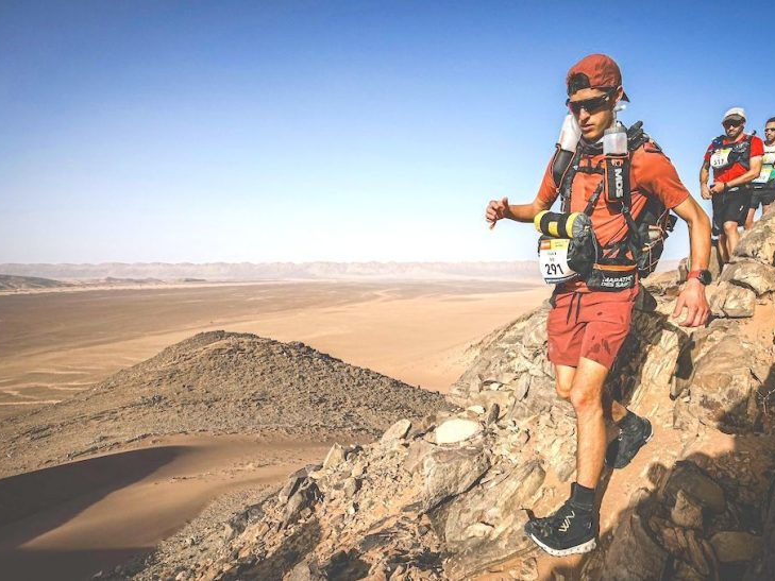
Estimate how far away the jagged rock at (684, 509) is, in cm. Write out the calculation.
Endpoints: (682, 490), (682, 526)
Real size: about 22.9 cm
Apparent size = 526 - 490 = 36 px
Focal length: about 420 px
Distance from the camera = focal length * real size / apparent size = 420 * 22.9 / 36 = 267.2 cm
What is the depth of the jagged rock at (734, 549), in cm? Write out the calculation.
Endpoints: (709, 543), (759, 543)
Real size: about 27.9 cm
Apparent size = 759 - 709 = 50 px
Distance from the camera = focal length * real size / apparent size = 420 * 27.9 / 50 = 234.4 cm
